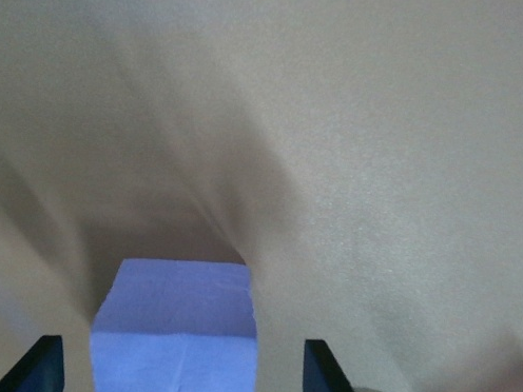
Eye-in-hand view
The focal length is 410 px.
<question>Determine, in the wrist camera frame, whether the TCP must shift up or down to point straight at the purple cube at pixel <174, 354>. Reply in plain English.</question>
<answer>Shift up.</answer>
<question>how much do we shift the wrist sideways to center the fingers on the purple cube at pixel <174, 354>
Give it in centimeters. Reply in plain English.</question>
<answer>It comes to 0.2 centimetres left.</answer>
